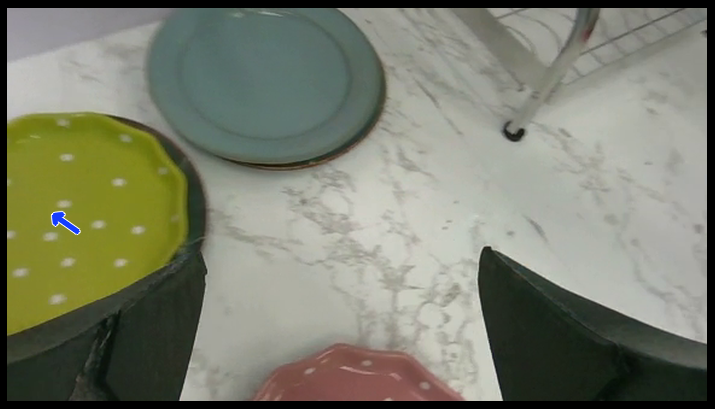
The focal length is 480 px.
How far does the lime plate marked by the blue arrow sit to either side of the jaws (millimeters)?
223 mm to the left

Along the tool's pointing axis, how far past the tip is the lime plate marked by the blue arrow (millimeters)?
145 mm

